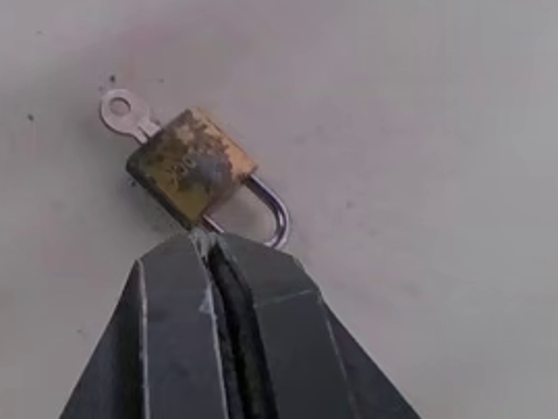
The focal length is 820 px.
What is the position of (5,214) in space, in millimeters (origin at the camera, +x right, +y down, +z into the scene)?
(-67, 1, 193)

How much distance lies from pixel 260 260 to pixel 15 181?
5.21 inches

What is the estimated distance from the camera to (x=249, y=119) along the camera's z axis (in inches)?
8.74

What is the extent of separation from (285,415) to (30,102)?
164 mm

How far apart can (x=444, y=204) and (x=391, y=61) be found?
1.80 inches

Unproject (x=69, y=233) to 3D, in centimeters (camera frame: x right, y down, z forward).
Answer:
(-5.1, 0.6, 19.5)

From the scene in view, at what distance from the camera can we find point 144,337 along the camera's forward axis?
7.1 centimetres

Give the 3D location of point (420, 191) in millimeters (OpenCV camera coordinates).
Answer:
(36, -5, 225)

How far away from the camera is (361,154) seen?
8.89 inches

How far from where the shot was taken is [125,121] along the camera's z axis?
0.695 feet

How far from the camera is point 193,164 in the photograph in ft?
0.646

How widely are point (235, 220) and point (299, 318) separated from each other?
134 millimetres

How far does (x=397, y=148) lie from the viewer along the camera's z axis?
22.9 cm

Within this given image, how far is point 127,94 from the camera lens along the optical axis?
215 millimetres

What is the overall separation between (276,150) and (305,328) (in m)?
0.150

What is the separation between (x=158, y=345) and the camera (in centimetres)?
7.0

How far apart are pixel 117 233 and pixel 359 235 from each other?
0.062 metres

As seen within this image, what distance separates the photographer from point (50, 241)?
193 millimetres
